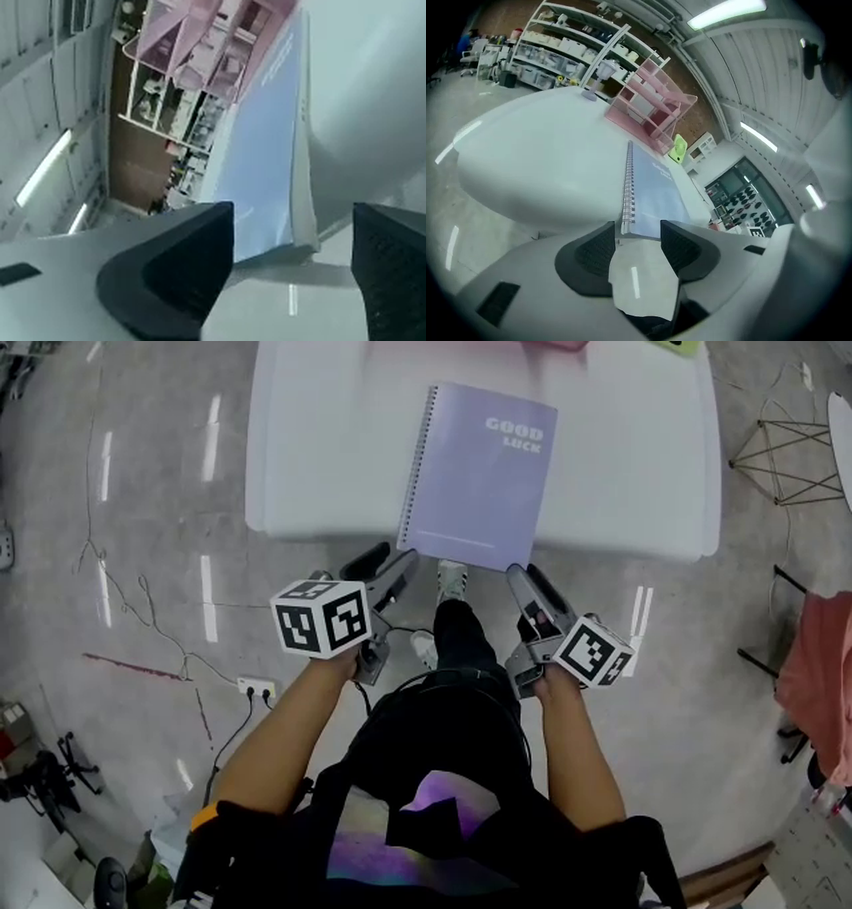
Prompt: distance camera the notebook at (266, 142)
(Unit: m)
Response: 0.18 m

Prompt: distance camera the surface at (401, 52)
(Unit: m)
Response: 0.08 m

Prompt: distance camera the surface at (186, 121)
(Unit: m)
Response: 3.35 m

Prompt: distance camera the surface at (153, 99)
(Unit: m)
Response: 3.26 m

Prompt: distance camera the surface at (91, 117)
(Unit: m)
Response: 4.50 m

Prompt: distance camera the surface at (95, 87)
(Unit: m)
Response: 4.22 m

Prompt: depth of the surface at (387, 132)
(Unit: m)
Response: 0.10 m

